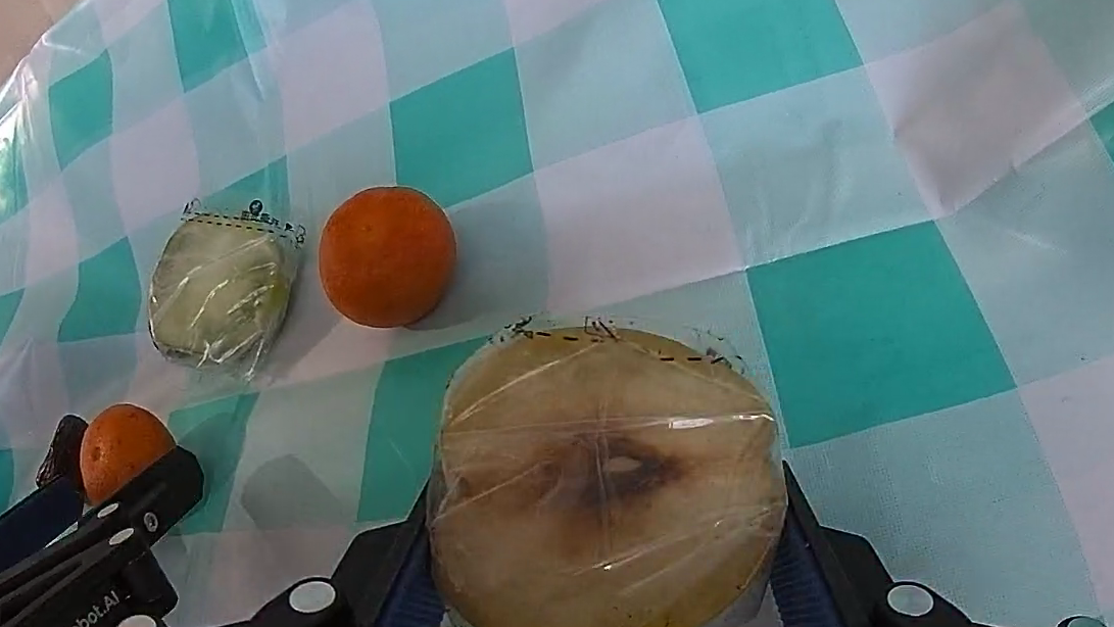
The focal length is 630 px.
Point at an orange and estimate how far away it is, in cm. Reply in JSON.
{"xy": [390, 240], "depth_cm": 17.7}
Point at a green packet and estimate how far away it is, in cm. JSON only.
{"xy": [220, 286], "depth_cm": 20.0}
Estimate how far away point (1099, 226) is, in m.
0.12
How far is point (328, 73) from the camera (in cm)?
23.8
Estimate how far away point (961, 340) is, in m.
0.14
